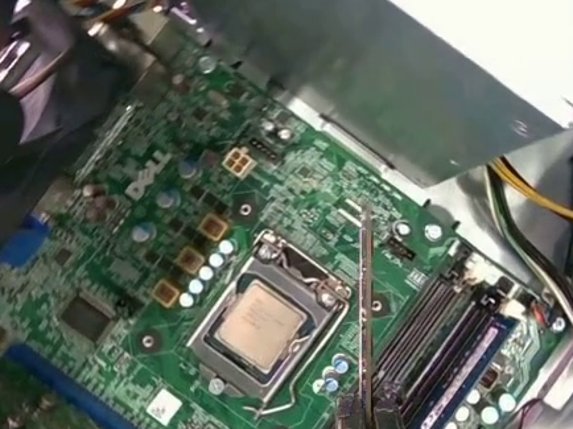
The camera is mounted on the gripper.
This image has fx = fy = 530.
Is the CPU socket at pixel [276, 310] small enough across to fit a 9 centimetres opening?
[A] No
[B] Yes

B

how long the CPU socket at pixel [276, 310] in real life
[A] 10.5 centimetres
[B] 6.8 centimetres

B

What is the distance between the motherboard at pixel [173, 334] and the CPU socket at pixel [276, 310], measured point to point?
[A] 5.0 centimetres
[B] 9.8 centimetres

A

